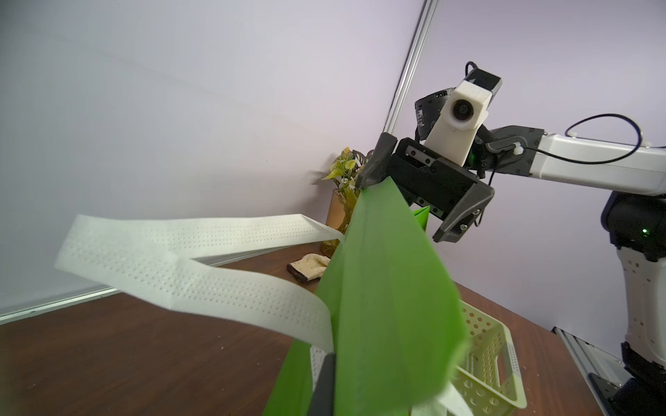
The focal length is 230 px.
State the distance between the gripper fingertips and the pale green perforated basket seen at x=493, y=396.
Around 0.302 m, I'd say.

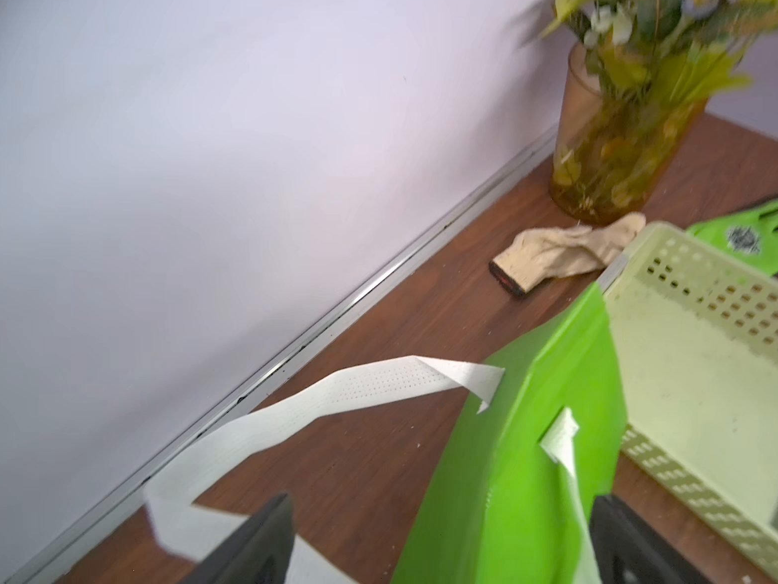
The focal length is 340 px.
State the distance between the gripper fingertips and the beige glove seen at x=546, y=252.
Around 0.402 m, I'd say.

